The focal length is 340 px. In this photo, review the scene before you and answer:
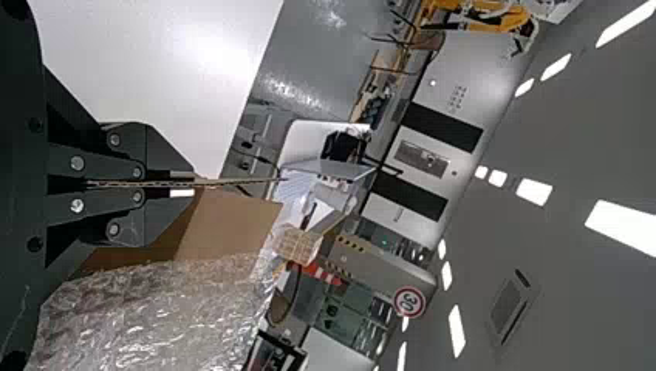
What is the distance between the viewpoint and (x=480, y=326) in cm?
440.0

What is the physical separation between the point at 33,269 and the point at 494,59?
36.521ft

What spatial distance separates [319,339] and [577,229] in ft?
26.651

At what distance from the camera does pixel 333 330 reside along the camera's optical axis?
10.190m

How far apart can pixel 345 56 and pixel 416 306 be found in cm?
356.2

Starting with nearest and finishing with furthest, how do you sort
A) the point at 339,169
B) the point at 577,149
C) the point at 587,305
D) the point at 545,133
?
the point at 339,169 < the point at 587,305 < the point at 577,149 < the point at 545,133

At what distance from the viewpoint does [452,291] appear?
6467 millimetres

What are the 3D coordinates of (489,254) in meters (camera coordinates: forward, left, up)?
(5.436, -2.630, -1.144)

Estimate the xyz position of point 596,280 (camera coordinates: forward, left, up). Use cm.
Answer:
(266.3, -215.3, -77.5)

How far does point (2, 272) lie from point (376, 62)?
15.487 ft

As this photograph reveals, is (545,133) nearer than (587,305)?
No

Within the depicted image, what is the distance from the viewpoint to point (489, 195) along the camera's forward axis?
7179mm

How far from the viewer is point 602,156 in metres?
3.496

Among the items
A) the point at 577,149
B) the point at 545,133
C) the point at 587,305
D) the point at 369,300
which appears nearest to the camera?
the point at 587,305

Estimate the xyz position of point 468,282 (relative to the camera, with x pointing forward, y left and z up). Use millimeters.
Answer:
(5848, -2448, -1720)

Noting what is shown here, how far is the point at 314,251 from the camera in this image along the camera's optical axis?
1306mm

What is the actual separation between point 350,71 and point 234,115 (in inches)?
131.30

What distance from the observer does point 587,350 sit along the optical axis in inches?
94.74

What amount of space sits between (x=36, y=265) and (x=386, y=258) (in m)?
8.591

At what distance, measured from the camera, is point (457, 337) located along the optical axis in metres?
5.033

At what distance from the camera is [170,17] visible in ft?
1.109

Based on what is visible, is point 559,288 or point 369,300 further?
point 369,300
